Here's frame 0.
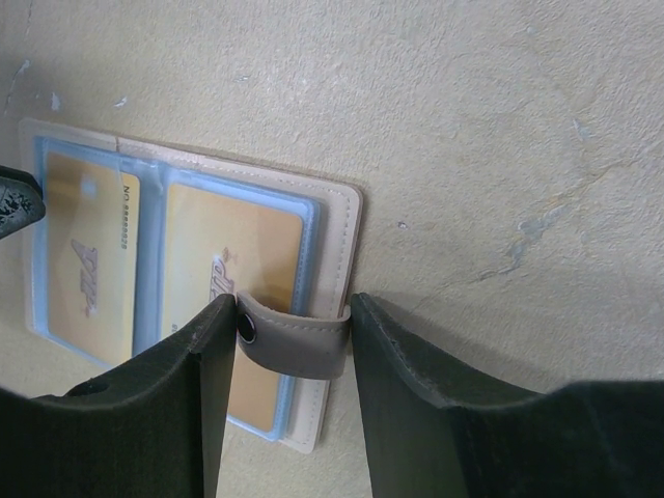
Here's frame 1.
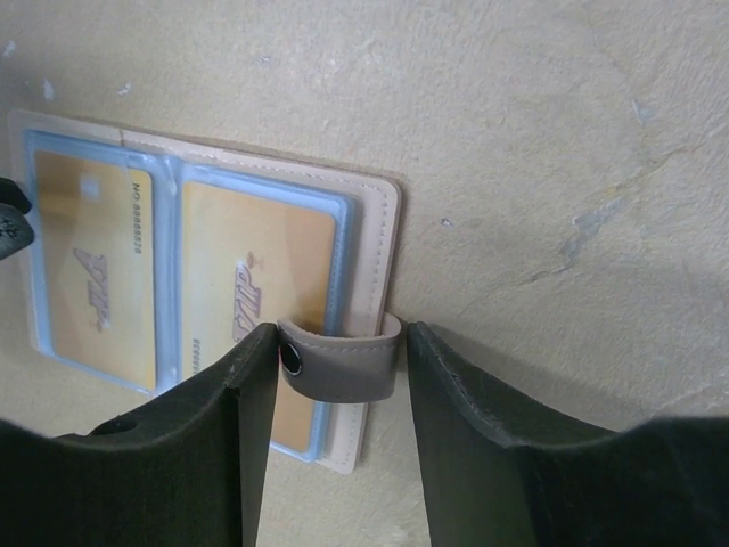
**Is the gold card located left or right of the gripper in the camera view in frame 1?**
Left.

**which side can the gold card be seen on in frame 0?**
Left.

